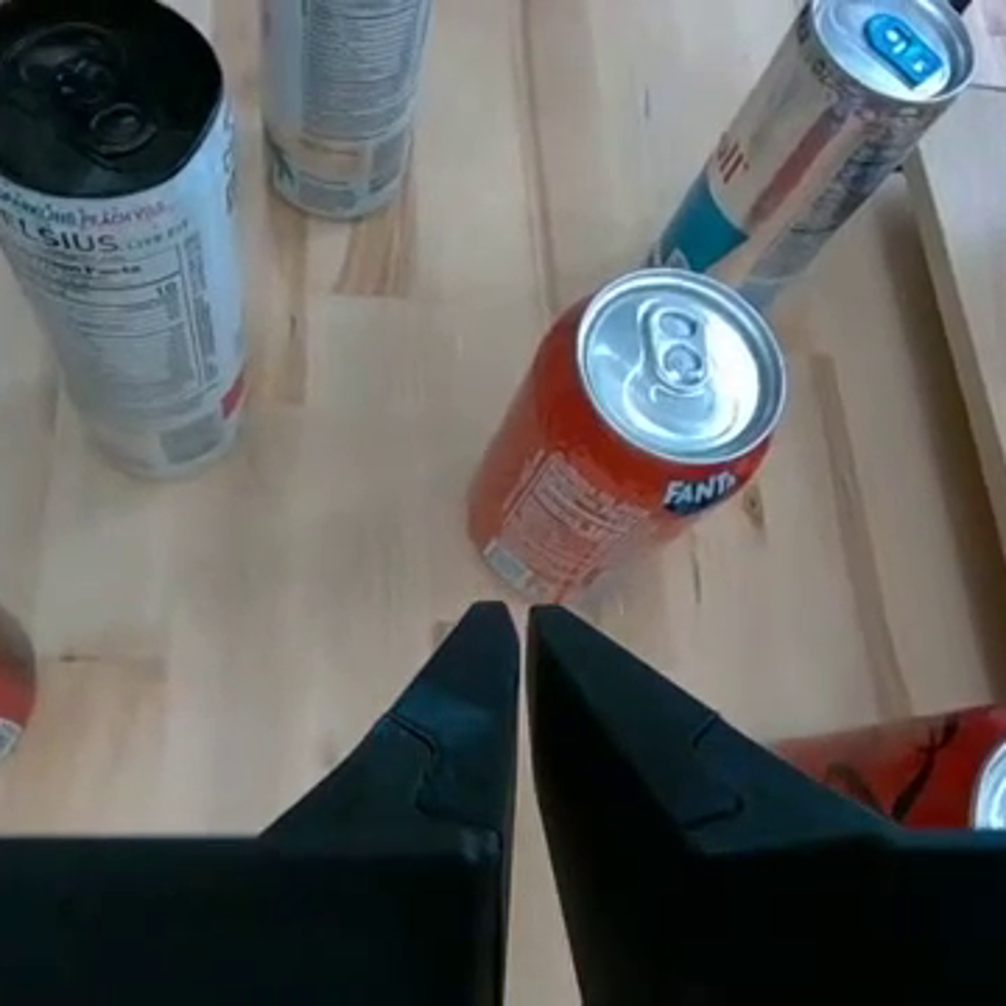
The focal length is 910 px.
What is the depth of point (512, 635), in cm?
9.4
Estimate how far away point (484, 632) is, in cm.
9.4
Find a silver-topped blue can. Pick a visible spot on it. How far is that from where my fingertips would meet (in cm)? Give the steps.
Where the fingertips would meet: at (540, 647), depth ≈ 10.9 cm
Silver-topped blue can: at (870, 68), depth ≈ 25.6 cm
Ahead = object depth − fingertip depth = 25.6 − 10.9 = 14.7 cm
Right of the fingertips ≈ 10.9 cm
Down from the fingertips ≈ -13.9 cm
Straight-line distance = √(ahead² + right² + down²) = √(14.7² + 10.9² + (-13.9)²) = 23.0 cm
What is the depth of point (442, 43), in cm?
40.8
